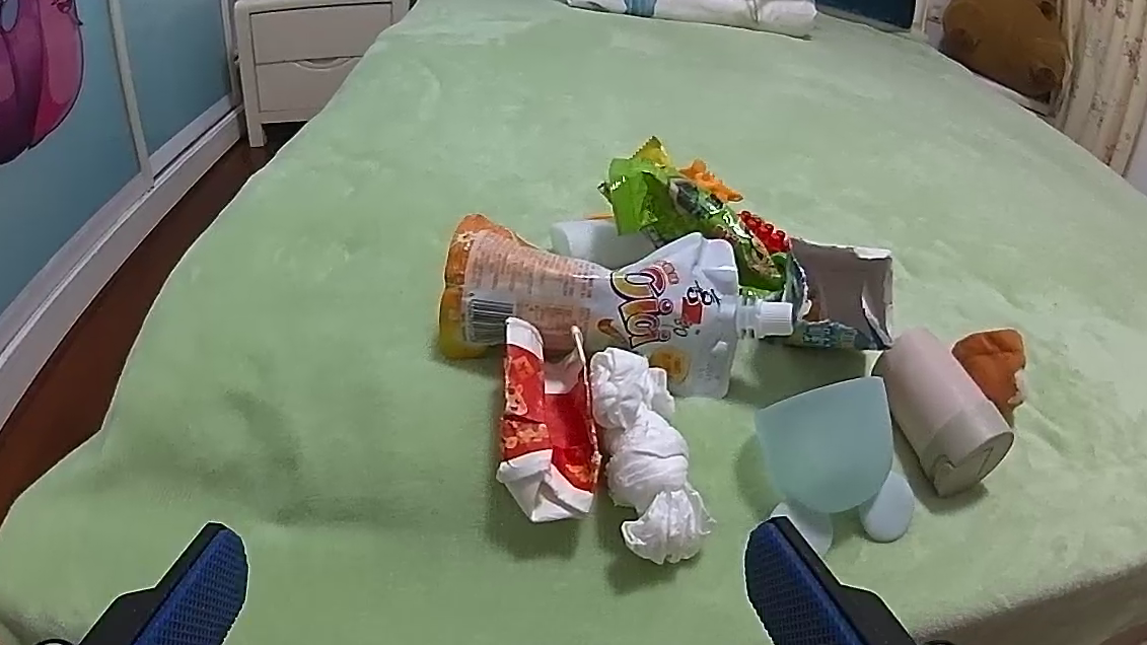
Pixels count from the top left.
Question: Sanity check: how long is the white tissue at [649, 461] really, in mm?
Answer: 90 mm

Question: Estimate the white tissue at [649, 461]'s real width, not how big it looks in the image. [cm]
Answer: 3.3 cm

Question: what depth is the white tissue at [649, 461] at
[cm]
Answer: 23.5 cm

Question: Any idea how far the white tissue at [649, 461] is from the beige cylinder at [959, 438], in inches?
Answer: 6.0 in

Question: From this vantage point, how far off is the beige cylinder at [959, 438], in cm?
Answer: 22.7 cm

